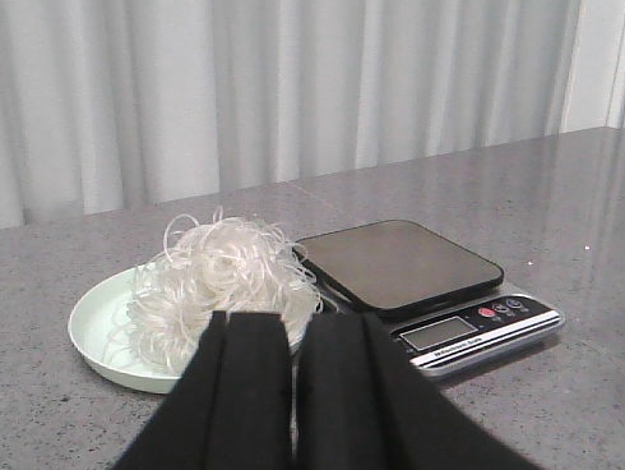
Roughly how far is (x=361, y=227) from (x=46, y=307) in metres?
0.283

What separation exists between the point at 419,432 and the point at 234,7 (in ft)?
2.460

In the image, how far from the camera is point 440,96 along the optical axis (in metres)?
0.945

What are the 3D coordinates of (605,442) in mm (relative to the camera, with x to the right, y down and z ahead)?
(172, 122, 381)

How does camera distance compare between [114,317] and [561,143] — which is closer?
[114,317]

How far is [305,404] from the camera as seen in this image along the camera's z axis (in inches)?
3.66

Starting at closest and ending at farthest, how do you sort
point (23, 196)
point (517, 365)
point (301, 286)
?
point (517, 365), point (301, 286), point (23, 196)

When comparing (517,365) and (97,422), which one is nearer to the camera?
(97,422)

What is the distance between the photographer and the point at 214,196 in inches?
30.97

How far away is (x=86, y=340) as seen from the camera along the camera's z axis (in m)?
0.449

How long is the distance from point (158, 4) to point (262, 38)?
14.1cm

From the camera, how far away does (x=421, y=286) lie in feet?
1.584

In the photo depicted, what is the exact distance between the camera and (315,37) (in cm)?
81.3

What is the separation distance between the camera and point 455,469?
70 mm

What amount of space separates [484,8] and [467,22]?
0.038 metres

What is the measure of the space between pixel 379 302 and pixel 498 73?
0.660 meters

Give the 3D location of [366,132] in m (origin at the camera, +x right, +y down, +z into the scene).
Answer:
(0.078, -0.148, 0.898)

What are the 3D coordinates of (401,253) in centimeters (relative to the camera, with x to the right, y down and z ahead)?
(7.6, 1.6, 53.8)

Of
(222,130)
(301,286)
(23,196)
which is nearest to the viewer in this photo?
(301,286)

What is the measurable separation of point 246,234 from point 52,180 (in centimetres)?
35.8

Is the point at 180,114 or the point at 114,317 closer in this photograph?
the point at 114,317

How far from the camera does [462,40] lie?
0.937 m

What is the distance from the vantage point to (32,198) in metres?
0.704
